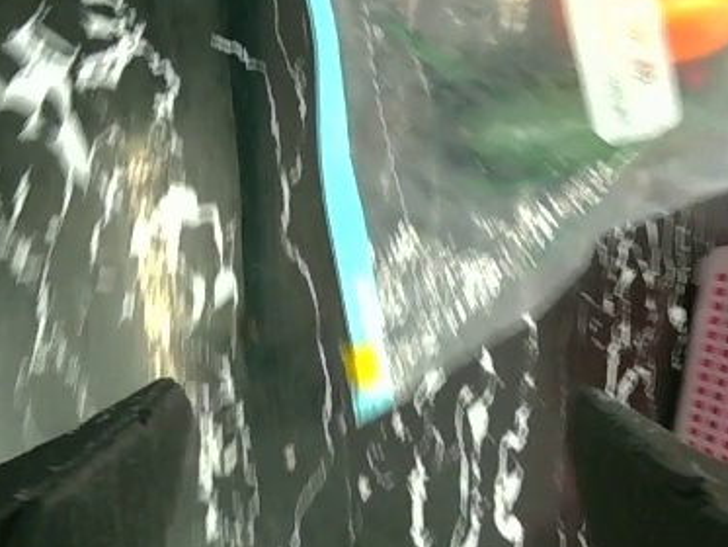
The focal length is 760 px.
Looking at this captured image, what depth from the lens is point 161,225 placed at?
22.3cm

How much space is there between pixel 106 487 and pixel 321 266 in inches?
6.77

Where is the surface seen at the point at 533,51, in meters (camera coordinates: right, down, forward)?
(0.064, -0.083, 0.287)

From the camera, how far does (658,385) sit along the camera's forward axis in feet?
1.760

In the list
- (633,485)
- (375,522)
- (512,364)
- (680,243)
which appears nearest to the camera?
(633,485)

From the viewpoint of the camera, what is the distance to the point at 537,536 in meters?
0.439

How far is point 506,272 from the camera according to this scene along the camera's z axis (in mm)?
290

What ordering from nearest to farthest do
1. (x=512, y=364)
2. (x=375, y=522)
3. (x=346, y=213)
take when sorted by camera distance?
(x=346, y=213) < (x=375, y=522) < (x=512, y=364)

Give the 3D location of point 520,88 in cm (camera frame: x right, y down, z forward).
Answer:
(6.0, -7.1, 29.2)

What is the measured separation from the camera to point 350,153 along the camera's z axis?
24.1 centimetres

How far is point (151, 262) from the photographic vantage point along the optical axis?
0.731 feet

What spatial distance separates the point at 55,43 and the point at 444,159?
145 millimetres

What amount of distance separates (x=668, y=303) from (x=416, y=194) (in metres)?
0.315

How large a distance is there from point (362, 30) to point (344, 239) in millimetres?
74

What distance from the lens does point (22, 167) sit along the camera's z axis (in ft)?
0.631

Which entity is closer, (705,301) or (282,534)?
(282,534)

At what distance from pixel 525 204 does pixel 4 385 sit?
19.1cm

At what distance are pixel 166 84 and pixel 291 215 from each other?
0.204 ft

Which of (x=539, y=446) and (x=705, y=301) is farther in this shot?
(x=705, y=301)

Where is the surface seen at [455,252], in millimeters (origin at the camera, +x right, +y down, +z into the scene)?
(34, -7, 280)

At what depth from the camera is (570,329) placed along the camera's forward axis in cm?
42.2

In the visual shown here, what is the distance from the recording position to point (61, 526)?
3.58 inches

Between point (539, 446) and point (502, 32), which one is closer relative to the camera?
point (502, 32)
